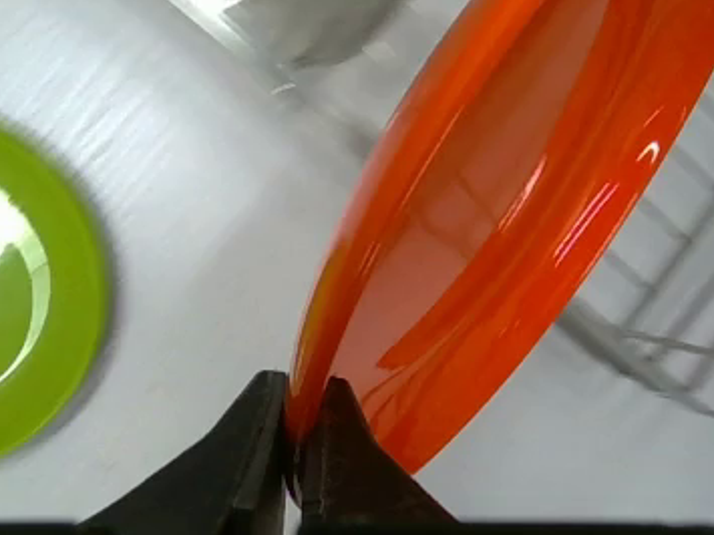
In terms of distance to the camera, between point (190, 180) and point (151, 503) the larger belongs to point (190, 180).
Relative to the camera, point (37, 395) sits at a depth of 32 centimetres.
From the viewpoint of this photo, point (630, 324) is 40 centimetres away.
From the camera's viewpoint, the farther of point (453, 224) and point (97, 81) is point (97, 81).
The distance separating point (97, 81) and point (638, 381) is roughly 29 centimetres.
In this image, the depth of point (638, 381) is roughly 40 centimetres.
